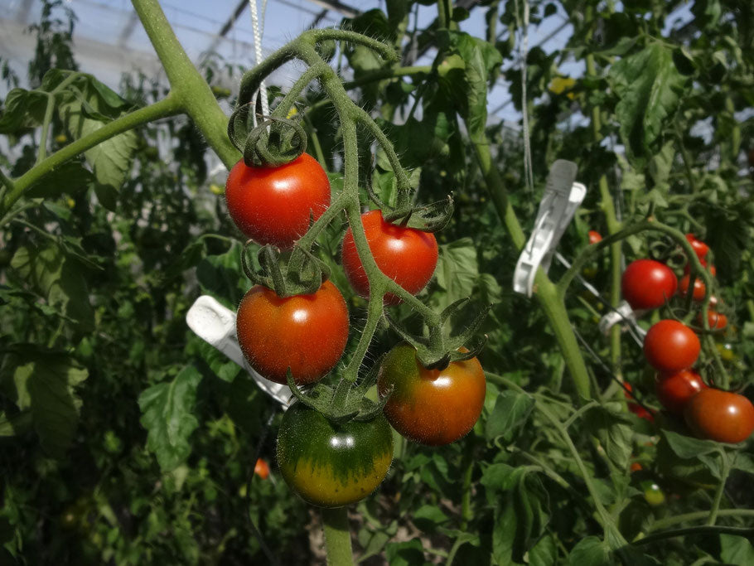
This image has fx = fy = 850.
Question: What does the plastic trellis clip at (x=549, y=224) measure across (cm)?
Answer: 1.3 cm

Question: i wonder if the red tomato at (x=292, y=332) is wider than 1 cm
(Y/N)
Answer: Y

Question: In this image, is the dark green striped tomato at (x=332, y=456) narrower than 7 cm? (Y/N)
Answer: Y

